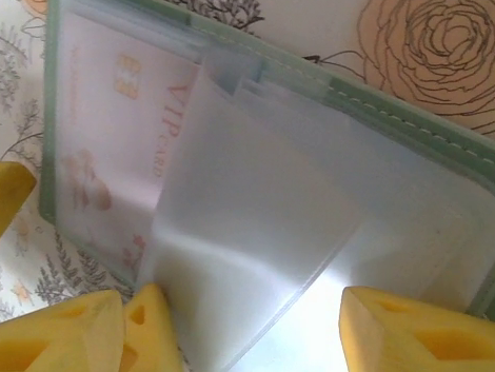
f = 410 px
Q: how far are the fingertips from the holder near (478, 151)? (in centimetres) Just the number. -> 6.1
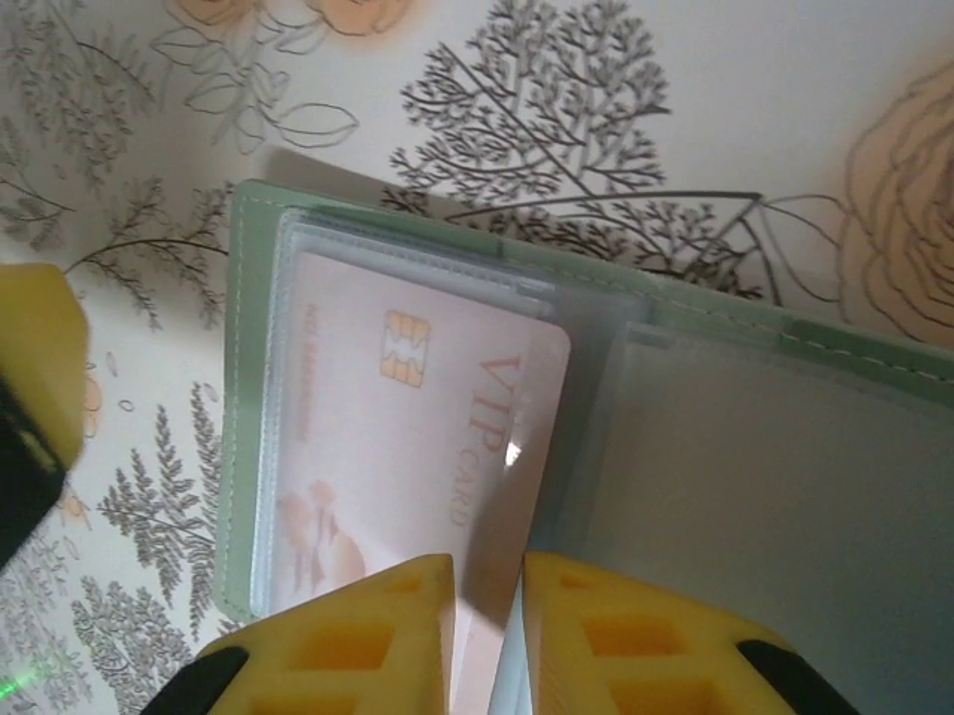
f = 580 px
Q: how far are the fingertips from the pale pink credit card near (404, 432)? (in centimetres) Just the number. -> 3.1
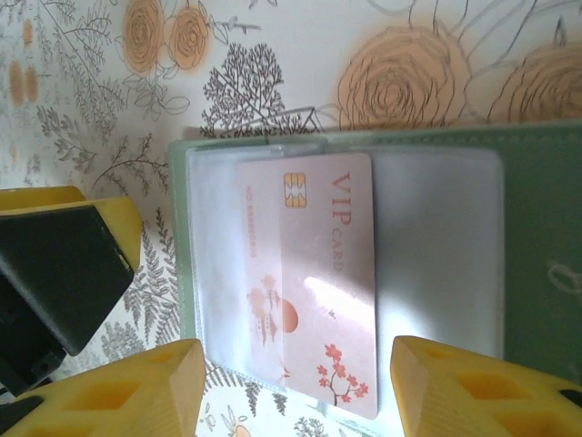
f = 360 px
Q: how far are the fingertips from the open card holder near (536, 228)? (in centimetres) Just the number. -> 6.6
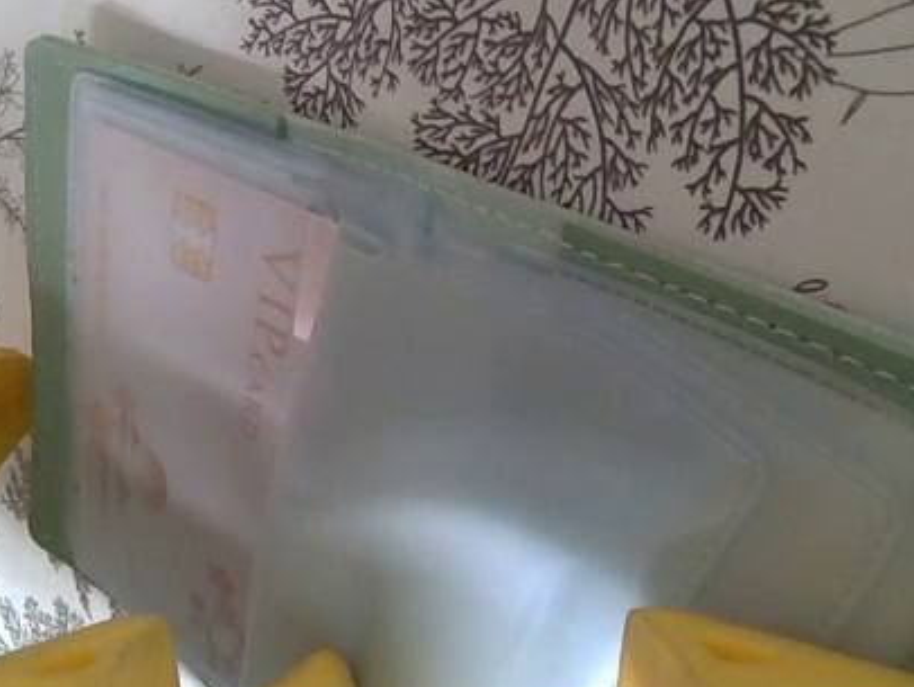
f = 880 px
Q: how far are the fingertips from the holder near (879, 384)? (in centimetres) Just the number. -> 5.4
